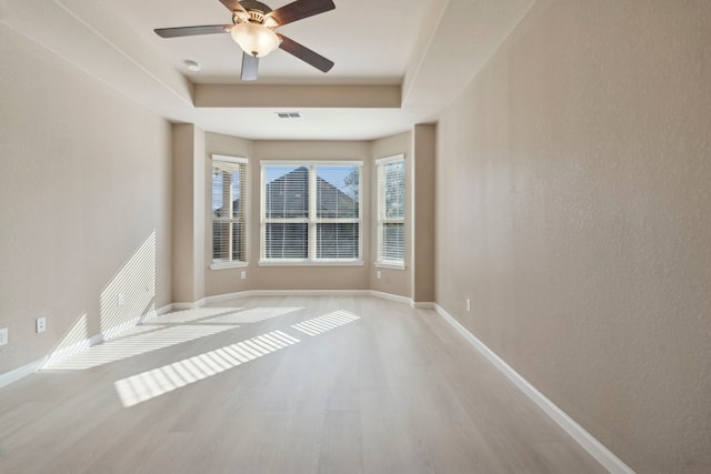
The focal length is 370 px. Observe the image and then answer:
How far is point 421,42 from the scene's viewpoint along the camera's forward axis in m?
3.29

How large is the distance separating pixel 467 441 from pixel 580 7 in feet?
7.89

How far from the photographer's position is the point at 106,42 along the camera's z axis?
302 cm

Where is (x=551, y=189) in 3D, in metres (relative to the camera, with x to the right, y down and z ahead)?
(1.20, -0.29, 2.25)

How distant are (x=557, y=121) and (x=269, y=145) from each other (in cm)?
504

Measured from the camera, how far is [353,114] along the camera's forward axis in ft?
16.0

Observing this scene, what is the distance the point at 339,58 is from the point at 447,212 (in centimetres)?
222

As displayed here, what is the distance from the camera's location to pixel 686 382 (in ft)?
4.46

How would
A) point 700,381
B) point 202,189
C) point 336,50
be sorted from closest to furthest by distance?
point 700,381, point 336,50, point 202,189

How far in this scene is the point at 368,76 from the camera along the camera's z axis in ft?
14.4

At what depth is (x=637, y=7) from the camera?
61.9 inches

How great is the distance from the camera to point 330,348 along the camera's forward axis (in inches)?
140

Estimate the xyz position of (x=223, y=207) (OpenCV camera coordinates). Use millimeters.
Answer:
(-2161, -492, 6043)

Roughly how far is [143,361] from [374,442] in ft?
7.66

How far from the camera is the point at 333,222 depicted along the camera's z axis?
647 cm

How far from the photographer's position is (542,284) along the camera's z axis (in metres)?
2.36

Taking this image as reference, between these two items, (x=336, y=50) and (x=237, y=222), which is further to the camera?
(x=237, y=222)

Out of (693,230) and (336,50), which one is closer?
(693,230)

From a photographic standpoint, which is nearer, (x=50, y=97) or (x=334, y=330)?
(x=50, y=97)

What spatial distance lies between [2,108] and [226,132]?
325 cm

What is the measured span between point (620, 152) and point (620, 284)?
600 mm

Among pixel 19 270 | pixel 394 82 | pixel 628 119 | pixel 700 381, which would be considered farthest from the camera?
pixel 394 82

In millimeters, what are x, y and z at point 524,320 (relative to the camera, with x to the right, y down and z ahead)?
(1197, 589, 2602)
